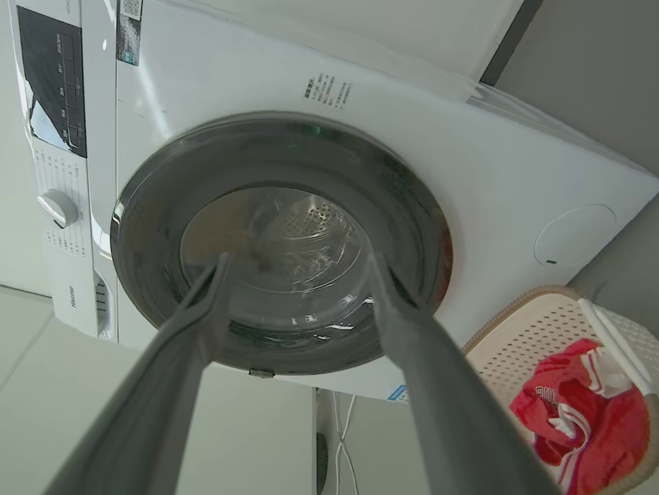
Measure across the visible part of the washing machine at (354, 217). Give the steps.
Physical size ≈ 82.8 cm
Edges: (28, 152), (584, 264)
Size in pixels = √((584 − 28)² + (264 − 152)²) = 567 px
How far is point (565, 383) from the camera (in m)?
0.403
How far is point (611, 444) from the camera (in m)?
0.375
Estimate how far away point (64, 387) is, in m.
1.153
